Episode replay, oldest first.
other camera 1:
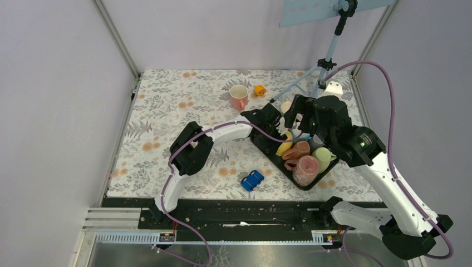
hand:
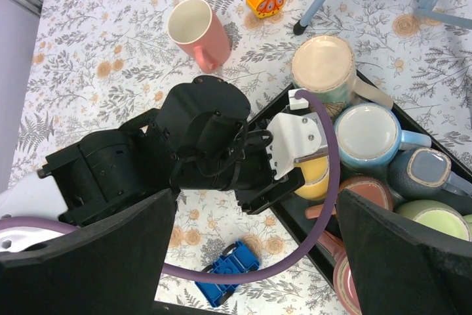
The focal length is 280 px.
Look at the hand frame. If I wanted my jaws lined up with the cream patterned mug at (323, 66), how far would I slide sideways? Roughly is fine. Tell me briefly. Roughly 8 cm right.
